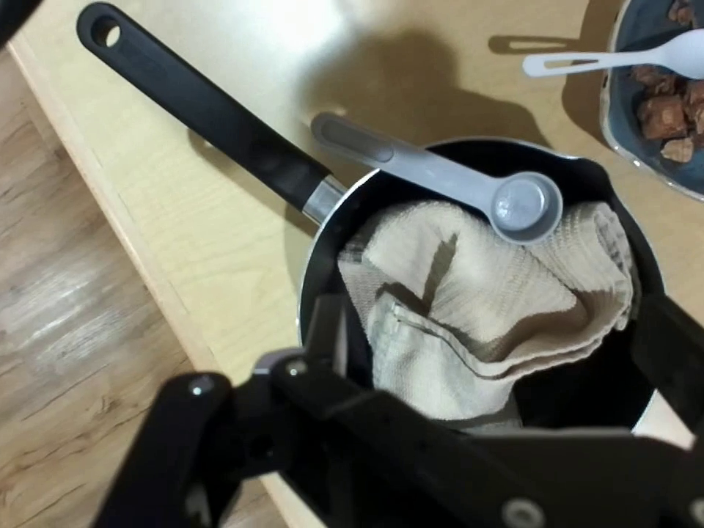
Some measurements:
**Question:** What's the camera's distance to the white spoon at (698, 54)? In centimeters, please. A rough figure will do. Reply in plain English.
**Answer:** The camera sees the white spoon at (698, 54) at a depth of 33 cm.

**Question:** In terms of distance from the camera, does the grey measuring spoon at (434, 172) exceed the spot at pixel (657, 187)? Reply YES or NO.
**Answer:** NO

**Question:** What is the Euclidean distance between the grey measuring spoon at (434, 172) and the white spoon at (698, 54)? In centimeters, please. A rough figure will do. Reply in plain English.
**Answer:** The distance separating the grey measuring spoon at (434, 172) and the white spoon at (698, 54) is roughly 20 cm.

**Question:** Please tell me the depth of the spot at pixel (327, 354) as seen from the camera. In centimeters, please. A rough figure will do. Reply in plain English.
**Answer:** The spot at pixel (327, 354) has a depth from the camera of 13 cm.

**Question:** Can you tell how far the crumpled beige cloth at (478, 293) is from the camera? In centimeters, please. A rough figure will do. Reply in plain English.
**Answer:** The distance from the camera to the crumpled beige cloth at (478, 293) is 31 cm.

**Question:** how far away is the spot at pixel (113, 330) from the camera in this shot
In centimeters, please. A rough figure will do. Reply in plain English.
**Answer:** Relative to the camera, the spot at pixel (113, 330) sits at a depth of 127 cm.

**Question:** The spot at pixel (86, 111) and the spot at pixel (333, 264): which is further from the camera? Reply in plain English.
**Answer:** From the camera's viewpoint, the farther of the spot at pixel (86, 111) and the spot at pixel (333, 264) is the spot at pixel (86, 111).

